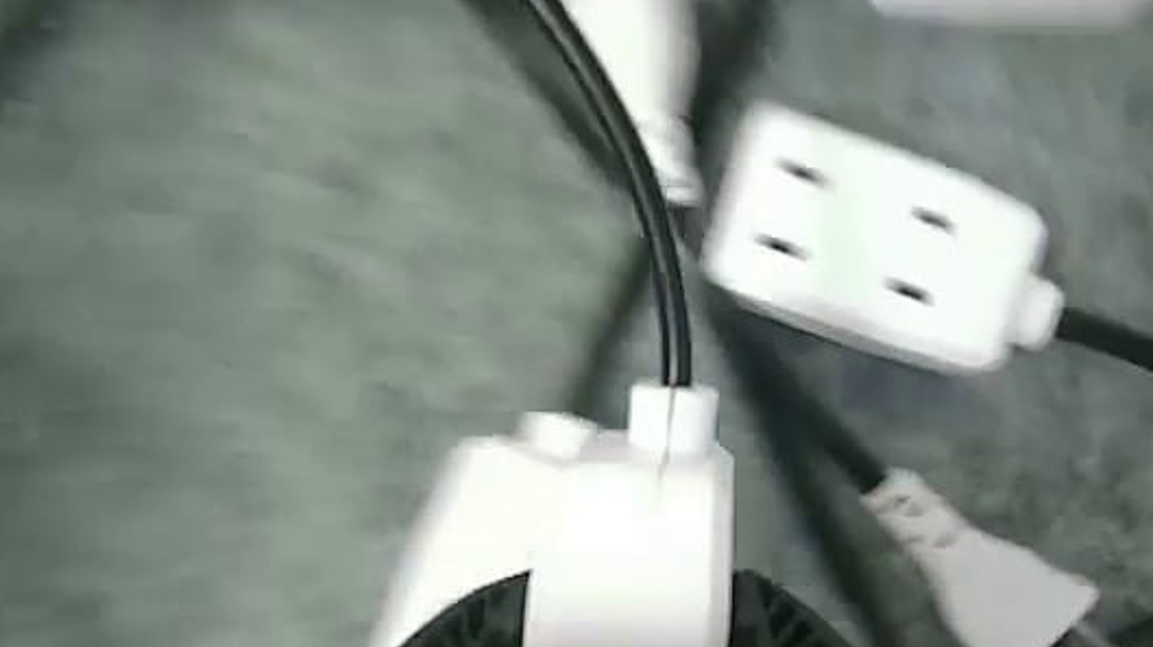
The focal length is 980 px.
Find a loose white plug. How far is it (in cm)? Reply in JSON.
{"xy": [988, 611], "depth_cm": 17.0}
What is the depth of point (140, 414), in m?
0.177
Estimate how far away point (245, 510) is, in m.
0.178
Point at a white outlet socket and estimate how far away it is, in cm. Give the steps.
Pixel: (877, 227)
Opposite edges: (722, 192), (1059, 313)
Size in the image = √((1059 − 722)² + (313 − 192)²) = 358 px
Real size ≈ 6.1 cm
Depth = focal length × real size ÷ size in the image = 980 × 6.1 ÷ 358 = 16.7 cm
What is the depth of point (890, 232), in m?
0.159
